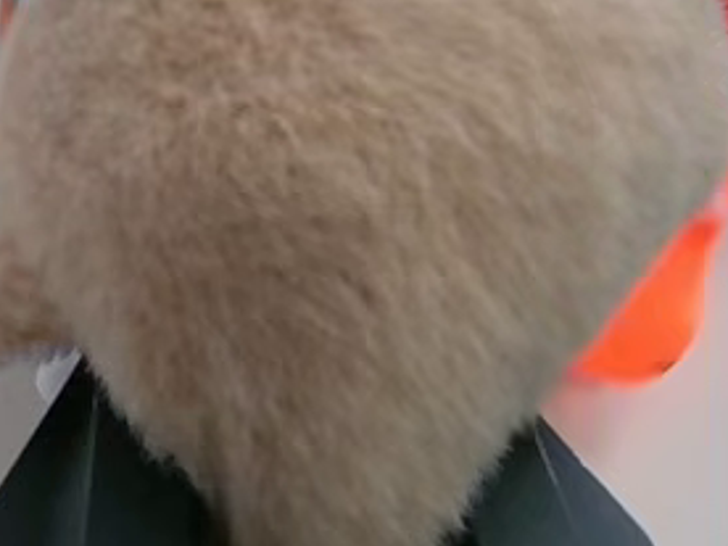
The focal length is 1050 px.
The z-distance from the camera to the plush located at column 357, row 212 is 6.0 cm.
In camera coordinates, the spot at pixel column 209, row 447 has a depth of 6.3 cm.
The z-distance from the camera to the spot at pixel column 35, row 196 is 6.9 cm.
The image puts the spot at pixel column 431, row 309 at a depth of 6.2 cm.
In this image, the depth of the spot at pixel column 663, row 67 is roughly 7.0 cm.
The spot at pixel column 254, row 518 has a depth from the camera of 6.3 cm.
